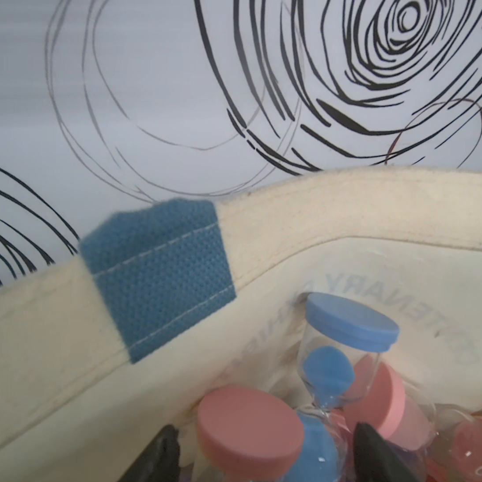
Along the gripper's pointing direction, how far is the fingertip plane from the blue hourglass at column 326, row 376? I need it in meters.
0.046 m
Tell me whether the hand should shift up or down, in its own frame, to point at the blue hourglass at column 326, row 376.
down
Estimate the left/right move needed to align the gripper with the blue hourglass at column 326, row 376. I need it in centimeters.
right by 3.0 cm
